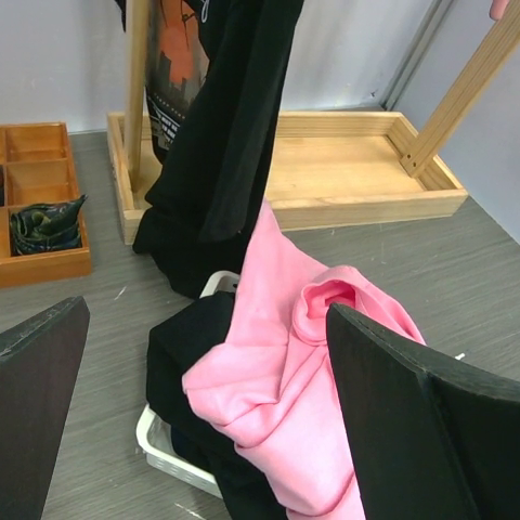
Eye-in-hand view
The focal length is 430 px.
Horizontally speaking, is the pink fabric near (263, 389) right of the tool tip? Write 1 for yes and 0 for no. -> 1
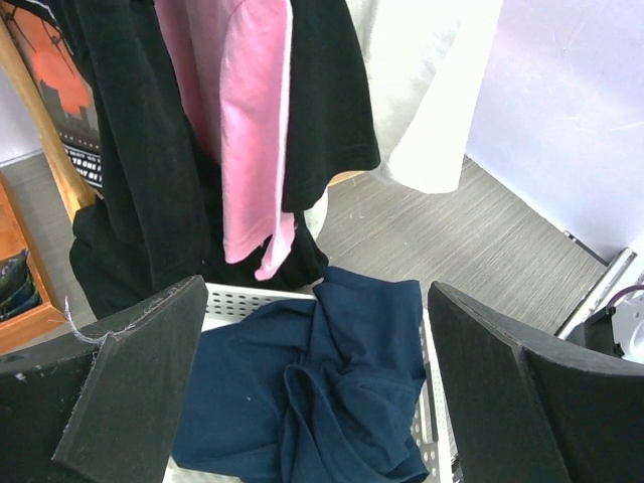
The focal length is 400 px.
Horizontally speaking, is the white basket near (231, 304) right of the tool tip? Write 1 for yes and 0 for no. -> 0
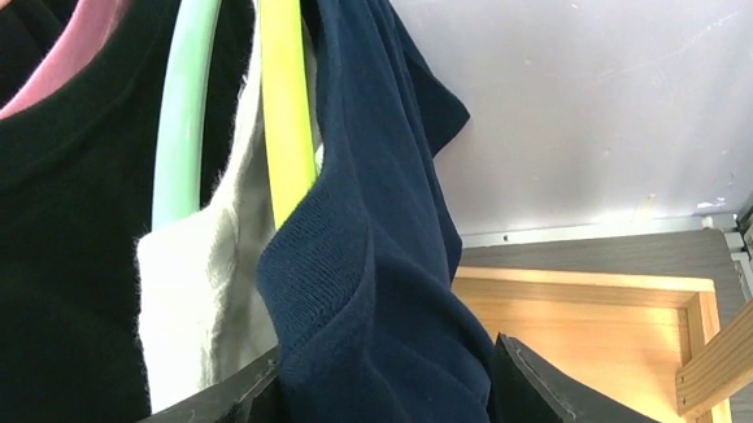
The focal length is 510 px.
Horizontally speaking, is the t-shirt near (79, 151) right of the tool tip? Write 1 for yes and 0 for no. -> 0
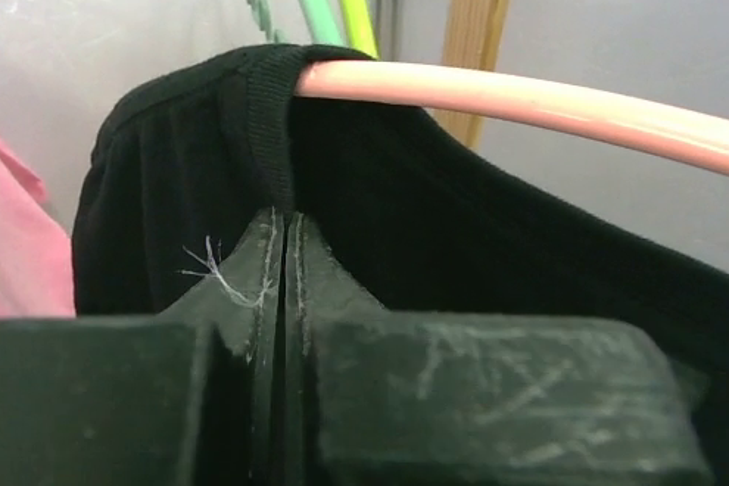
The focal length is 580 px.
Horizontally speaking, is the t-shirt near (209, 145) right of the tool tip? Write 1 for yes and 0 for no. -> 0
